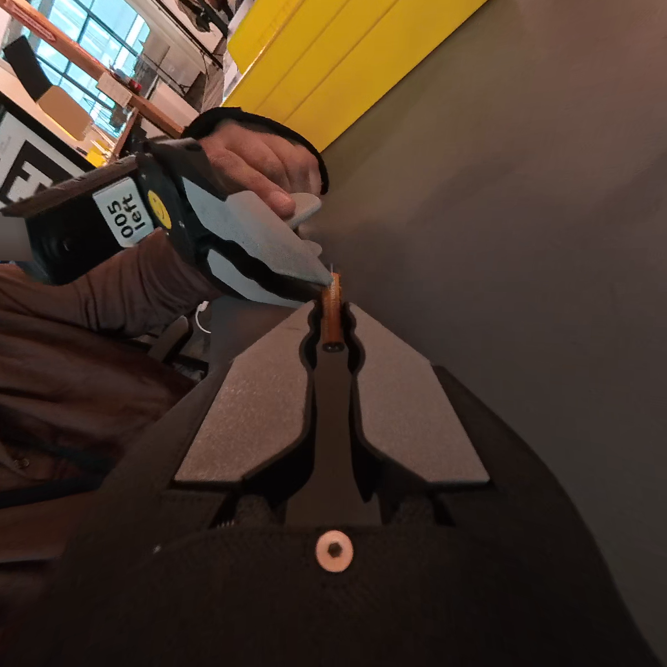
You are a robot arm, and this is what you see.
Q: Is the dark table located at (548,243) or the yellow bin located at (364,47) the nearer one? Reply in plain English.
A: It looks like the dark table is nearer.
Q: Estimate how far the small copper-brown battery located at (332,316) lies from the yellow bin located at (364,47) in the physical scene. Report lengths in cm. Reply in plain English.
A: Just about 27 centimeters.
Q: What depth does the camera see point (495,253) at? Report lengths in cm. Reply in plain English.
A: Approximately 17 centimeters.
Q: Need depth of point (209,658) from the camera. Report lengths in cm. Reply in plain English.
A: Around 4 centimeters.
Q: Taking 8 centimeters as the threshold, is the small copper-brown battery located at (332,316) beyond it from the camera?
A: yes
